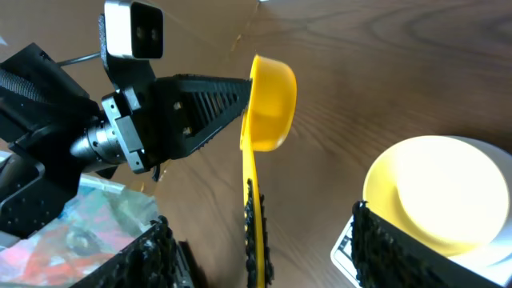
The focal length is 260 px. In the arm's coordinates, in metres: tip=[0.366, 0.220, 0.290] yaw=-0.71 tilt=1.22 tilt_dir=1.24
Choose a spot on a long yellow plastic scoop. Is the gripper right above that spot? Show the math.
Long yellow plastic scoop: pixel (270, 110)
Where the gripper would land: (252, 237)
Gap right in the picture ≈ -0.008 m (measured parallel to the ground, though from here the point appears right of the landing spot)
Gap up in the picture ≈ 0.084 m
Picture right, in the arm's axes = (cos(yaw), sin(yaw)) = (cos(-0.71), sin(-0.71)) = (0.758, -0.652)
Picture up, in the arm's axes = (-sin(yaw), cos(yaw)) = (0.652, 0.758)
Move = gap right × picture right + gap up × picture up = -0.008 × (0.758, -0.652) + 0.084 × (0.652, 0.758) = (0.049, 0.069) m
Goal = tip + move = (0.366, 0.220) + (0.049, 0.069) = (0.415, 0.289) m
Distance to move = √(0.049² + 0.069²) = 0.085 m
Lined up (within 0.02 m)? 0.085 ≥ 0.02, so no
